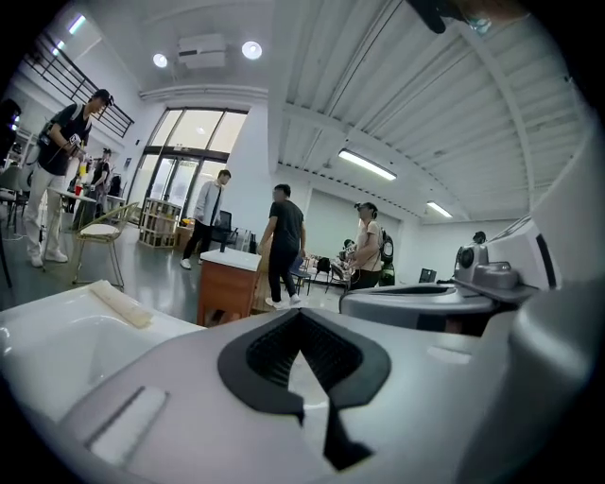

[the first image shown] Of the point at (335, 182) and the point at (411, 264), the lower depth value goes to the point at (335, 182).
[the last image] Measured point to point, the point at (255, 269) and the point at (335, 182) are 3.71 m apart.
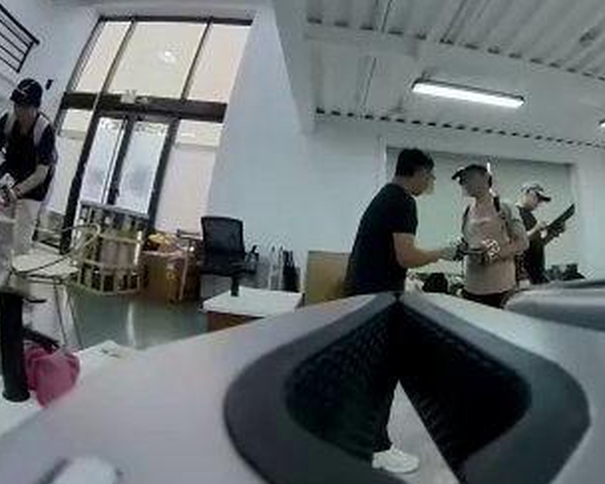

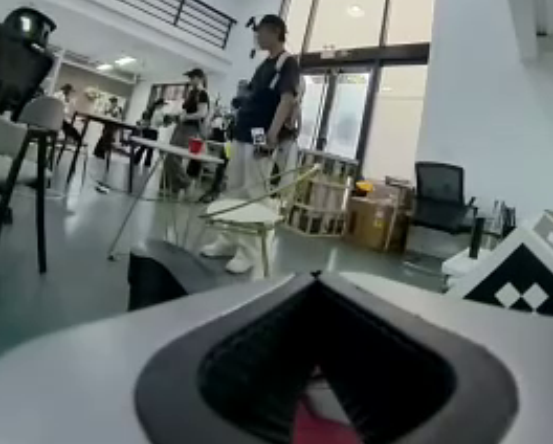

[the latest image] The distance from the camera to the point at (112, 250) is 1.81 m.
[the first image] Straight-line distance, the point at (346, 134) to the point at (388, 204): 3.44 m.
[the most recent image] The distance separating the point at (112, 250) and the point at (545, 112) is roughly 4.03 m.
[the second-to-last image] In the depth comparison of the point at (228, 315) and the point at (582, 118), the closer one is the point at (228, 315).
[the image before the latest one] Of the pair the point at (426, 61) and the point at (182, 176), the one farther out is the point at (182, 176).
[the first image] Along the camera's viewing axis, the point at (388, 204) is 4.28 m out.
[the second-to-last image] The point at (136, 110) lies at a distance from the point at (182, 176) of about 1.43 m.
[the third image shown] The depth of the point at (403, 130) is 3.97 m.
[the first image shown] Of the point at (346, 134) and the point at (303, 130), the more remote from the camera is the point at (303, 130).
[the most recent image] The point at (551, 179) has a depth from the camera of 2.58 m.
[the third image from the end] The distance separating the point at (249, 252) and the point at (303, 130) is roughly 2.85 m.
